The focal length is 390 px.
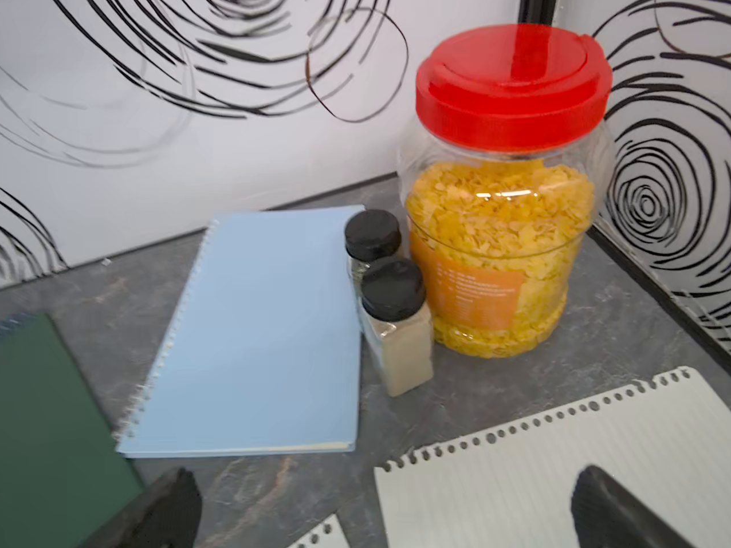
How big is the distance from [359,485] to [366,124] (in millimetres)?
389

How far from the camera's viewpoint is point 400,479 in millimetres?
269

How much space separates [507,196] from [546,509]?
0.189 m

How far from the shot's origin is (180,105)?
0.430 metres

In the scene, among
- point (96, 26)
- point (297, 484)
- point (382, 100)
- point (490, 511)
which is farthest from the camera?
point (382, 100)

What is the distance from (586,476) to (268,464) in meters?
0.252

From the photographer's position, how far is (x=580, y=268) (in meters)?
0.363

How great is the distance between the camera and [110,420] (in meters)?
0.334

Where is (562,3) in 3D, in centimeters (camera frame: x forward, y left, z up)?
(42.2, -22.6, 28.9)

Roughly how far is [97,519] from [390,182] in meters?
0.416

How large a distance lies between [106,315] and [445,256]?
0.361 meters

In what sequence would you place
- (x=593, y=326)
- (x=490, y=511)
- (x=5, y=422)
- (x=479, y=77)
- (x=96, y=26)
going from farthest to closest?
(x=96, y=26) → (x=5, y=422) → (x=593, y=326) → (x=490, y=511) → (x=479, y=77)

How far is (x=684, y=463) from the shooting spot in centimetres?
24.8

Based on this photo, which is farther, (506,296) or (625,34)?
(625,34)

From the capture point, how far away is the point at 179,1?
0.373 meters

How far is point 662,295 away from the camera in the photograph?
1.251ft

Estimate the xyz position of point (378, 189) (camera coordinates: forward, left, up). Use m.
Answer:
(0.495, -0.018, 0.102)

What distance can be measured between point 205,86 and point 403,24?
0.755ft

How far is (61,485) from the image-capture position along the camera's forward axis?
0.994 ft

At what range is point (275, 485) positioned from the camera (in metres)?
0.281

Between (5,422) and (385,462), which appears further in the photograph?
(5,422)

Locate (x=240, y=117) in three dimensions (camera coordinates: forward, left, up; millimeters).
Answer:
(453, 143, 171)

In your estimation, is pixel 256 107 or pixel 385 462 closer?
pixel 385 462
